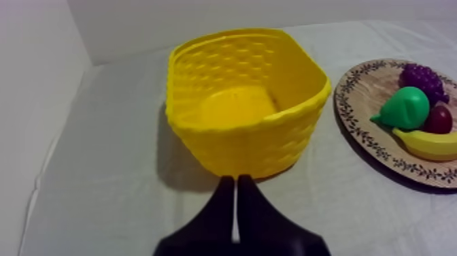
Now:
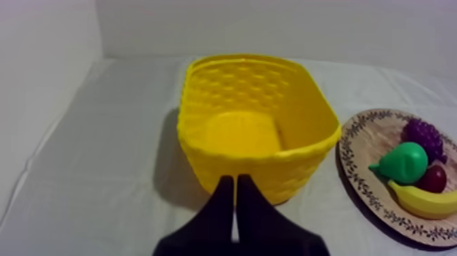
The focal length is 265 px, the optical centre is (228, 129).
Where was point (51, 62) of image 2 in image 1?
[41, 81]
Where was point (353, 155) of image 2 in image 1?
[352, 110]
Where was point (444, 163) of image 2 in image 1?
[447, 102]
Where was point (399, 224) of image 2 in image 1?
[411, 171]
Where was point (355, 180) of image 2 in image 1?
[358, 134]
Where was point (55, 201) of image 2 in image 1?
[67, 211]
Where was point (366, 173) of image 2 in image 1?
[368, 126]
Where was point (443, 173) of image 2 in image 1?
[447, 113]
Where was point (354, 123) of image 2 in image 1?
[348, 79]
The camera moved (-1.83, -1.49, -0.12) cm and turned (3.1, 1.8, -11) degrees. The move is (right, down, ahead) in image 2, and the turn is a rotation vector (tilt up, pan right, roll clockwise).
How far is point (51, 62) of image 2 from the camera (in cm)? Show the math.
Match in image 1: (41, 81)
Lens distortion: too large to triangulate
Depth by eye ≈ 42.3 cm
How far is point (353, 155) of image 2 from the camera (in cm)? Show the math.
Match in image 1: (352, 110)
Lens distortion: too large to triangulate
Depth by eye ≈ 39.9 cm
